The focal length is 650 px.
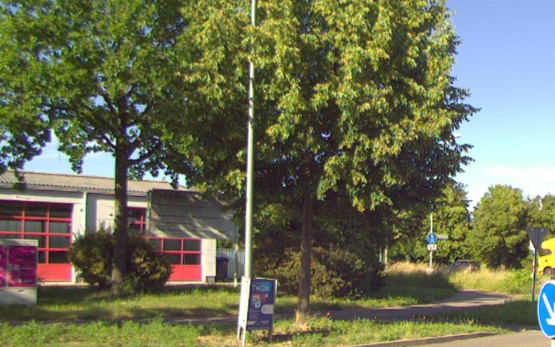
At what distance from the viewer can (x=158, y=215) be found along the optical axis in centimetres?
2294

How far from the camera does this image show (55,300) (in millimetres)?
17683

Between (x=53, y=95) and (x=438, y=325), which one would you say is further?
(x=53, y=95)

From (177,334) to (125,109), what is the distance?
11004mm

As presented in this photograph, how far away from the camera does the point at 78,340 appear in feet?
35.7

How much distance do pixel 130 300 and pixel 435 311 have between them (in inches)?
336

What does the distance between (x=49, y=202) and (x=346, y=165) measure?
2720cm

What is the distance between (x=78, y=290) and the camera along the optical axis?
20.1 metres

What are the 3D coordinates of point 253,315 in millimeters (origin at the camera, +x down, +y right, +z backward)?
(2452, -412, -11687)

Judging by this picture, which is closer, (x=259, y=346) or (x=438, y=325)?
(x=259, y=346)

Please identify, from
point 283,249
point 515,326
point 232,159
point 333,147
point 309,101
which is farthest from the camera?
point 283,249

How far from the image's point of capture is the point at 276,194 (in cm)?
1349

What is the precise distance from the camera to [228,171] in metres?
12.5

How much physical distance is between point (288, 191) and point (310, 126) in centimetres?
147

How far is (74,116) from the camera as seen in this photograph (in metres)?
18.8

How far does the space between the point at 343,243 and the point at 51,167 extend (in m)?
21.1

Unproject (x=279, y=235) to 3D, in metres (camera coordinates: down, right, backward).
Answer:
(2.13, 0.11, -23.35)

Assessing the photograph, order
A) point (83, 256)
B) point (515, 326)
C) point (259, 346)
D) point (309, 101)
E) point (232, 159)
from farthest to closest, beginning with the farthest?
point (83, 256) > point (515, 326) > point (232, 159) > point (309, 101) > point (259, 346)

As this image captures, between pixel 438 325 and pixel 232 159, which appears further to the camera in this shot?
pixel 438 325

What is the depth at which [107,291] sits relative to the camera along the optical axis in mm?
19297

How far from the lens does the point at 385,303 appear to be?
70.2 feet

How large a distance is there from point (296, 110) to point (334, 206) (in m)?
3.24

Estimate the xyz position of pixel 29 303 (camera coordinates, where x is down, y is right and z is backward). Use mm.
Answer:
(3202, -6236, -17321)
